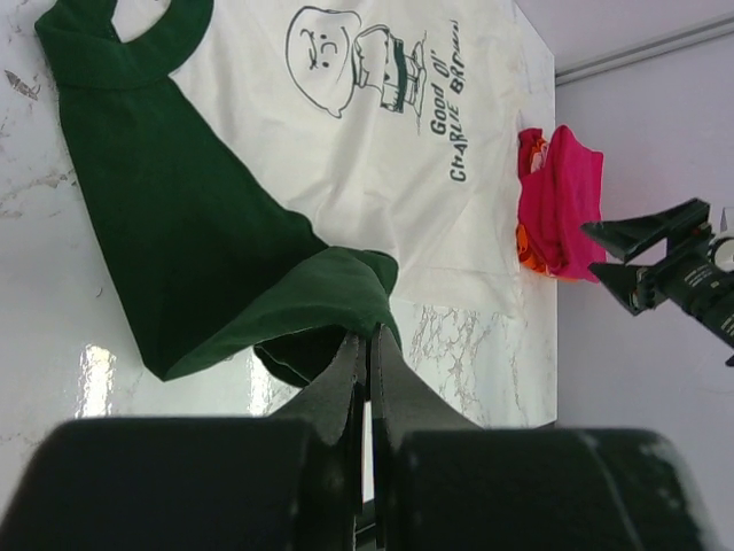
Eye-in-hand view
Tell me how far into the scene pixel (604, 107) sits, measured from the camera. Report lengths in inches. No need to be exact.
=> ~35 in
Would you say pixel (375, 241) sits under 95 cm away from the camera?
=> yes
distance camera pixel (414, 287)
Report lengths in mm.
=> ~485 mm
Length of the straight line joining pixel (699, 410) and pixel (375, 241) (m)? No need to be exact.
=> ~0.67 m
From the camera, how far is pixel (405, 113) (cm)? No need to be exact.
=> ~48 cm
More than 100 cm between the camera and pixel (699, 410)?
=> no
